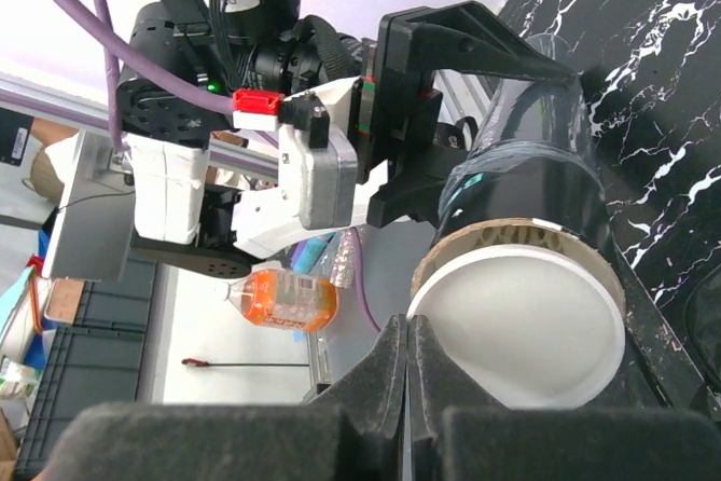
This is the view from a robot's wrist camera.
the orange bottle length:
18.2 centimetres
grip width for the orange bottle:
9.4 centimetres
the round white lid at (520,310)/the orange bottle farther from lens:
the orange bottle
